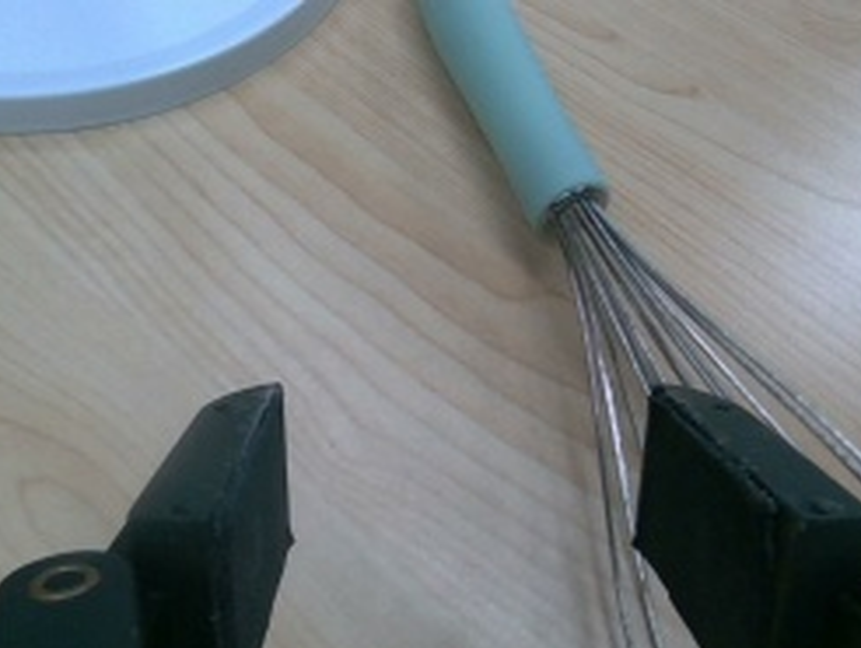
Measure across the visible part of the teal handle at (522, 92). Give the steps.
True span ≈ 2.1 cm
Edge pixels: (477, 117), (548, 79)
Span in pixels = √((548 − 477)² + (117 − 79)²) = 81 px
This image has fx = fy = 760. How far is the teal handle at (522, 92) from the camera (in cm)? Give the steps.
Depth = focal length × true span ÷ span in pixels = 760 × 2.1 ÷ 81 = 19.7 cm
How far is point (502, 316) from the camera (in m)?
0.20
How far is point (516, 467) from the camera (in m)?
0.18
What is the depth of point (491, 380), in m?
0.19
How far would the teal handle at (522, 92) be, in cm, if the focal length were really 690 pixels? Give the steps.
Depth = focal length × true span ÷ span in pixels = 690 × 2.1 ÷ 81 = 17.9 cm
